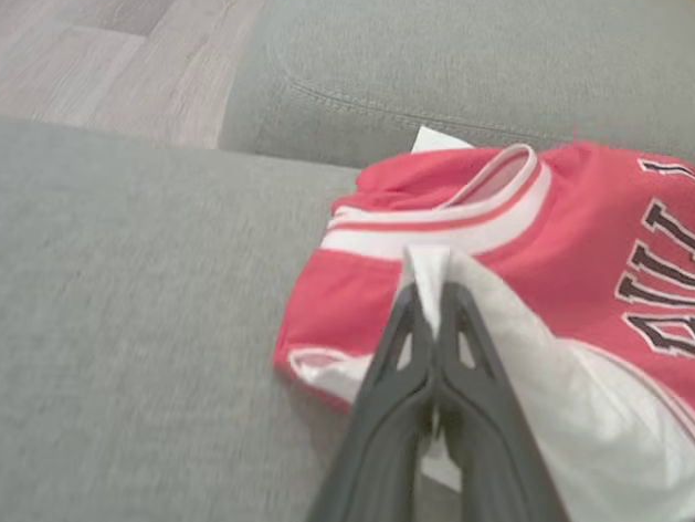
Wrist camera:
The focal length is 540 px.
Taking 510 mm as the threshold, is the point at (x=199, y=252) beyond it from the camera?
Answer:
No
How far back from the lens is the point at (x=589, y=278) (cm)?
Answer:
20.3 cm
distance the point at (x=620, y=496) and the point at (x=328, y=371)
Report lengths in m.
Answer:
0.085 m
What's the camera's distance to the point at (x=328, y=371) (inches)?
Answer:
6.2 in
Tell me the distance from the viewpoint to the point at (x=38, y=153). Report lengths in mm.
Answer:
266 mm
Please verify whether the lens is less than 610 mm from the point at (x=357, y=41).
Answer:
Yes
